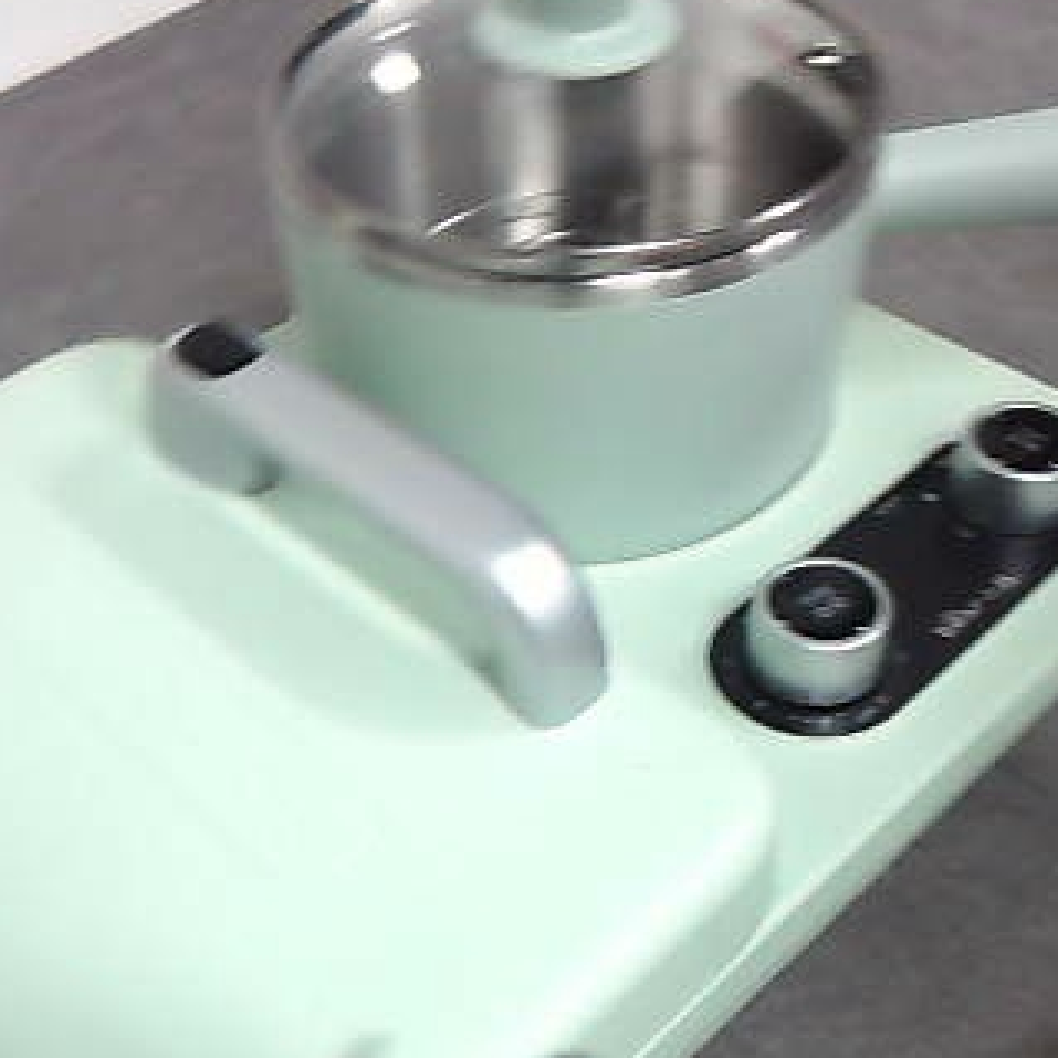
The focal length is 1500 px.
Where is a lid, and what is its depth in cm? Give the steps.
Location: (605, 97)
Endpoints: (270, 124), (877, 124)
Size in pixels = 877 − 270 = 607 px
True size ≈ 15.2 cm
Depth = focal length × true size ÷ size in pixels = 1500 × 15.2 ÷ 607 = 37.6 cm
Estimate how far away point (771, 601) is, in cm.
36.4
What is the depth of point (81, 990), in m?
0.29
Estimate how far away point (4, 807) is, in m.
0.33
